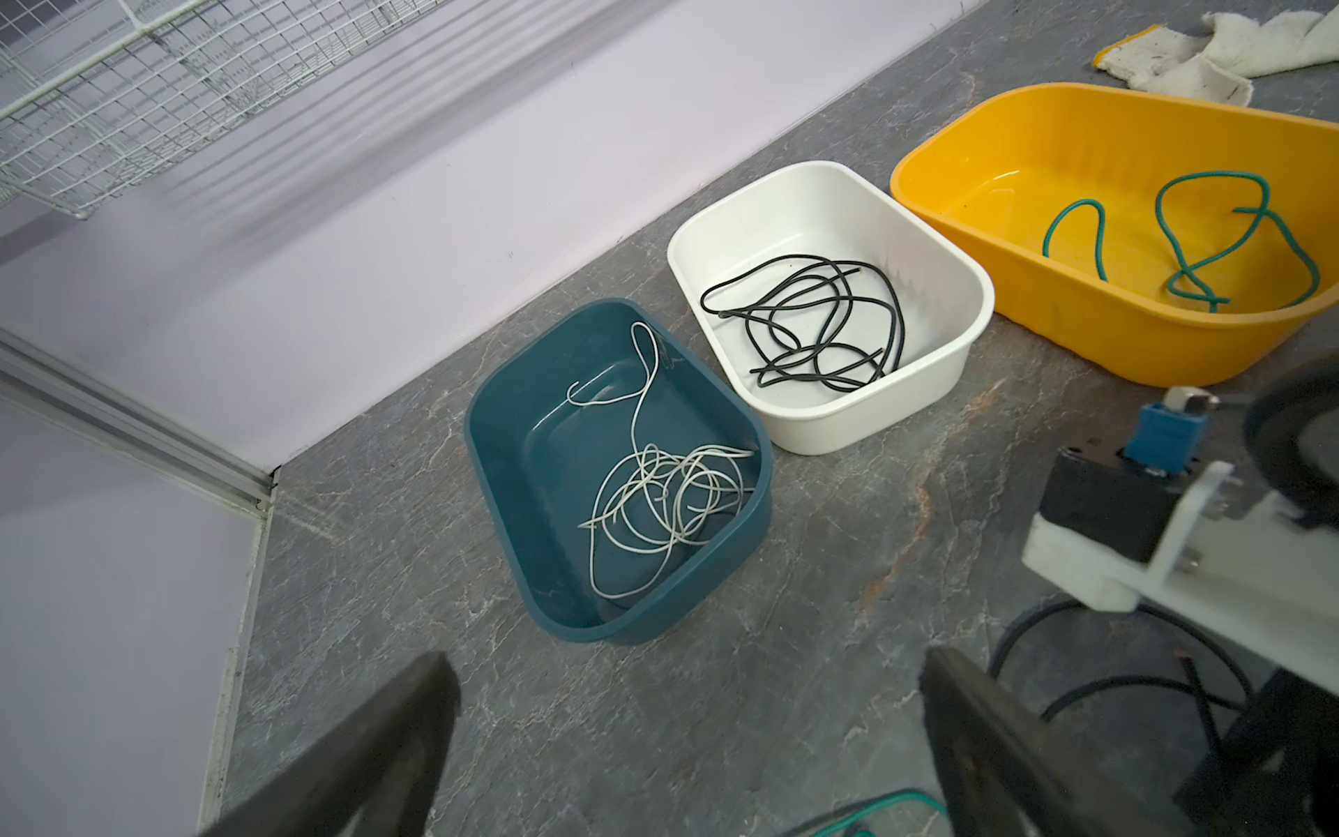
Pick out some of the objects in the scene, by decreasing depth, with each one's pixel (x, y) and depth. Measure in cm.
1. white plastic bin: [822, 208]; 42.3 cm
2. black cable: [821, 282]; 40.5 cm
3. dark teal plastic bin: [540, 461]; 40.4 cm
4. yellow plastic bin: [1051, 188]; 38.5 cm
5. white cable: [681, 493]; 32.9 cm
6. green cable: [1185, 283]; 30.1 cm

